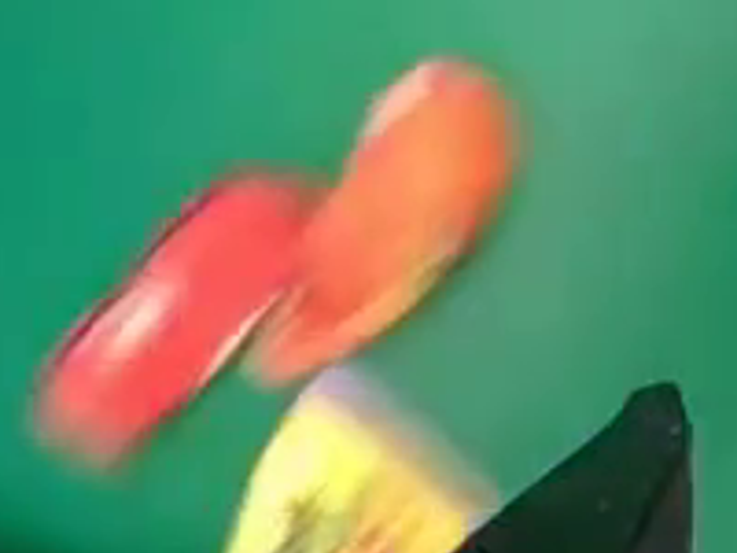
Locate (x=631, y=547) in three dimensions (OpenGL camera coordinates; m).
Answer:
(0.016, -0.017, -0.074)

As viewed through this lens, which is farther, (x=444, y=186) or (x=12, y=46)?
(x=12, y=46)

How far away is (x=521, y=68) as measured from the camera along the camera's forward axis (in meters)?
0.302

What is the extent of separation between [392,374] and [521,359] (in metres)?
0.034

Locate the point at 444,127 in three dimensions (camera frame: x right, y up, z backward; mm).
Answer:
(19, 37, -297)

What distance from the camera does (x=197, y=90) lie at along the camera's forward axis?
32.9cm

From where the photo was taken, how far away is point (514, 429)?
31.4 cm

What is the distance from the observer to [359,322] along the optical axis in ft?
0.991

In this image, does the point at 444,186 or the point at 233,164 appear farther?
the point at 233,164

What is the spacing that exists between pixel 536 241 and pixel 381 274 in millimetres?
40

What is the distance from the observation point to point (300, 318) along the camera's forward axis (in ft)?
1.009

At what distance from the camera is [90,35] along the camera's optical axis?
0.336 meters

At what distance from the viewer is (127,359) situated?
320mm

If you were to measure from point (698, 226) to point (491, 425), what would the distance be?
0.075m

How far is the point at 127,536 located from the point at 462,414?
9.8 cm

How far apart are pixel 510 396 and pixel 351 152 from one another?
74mm

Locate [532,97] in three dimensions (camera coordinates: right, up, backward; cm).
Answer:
(4.1, 4.5, -30.2)

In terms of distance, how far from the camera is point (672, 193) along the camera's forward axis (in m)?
0.294

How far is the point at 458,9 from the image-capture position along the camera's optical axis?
30.5cm

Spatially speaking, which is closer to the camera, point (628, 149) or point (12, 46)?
point (628, 149)

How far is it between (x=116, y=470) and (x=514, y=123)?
0.142 meters
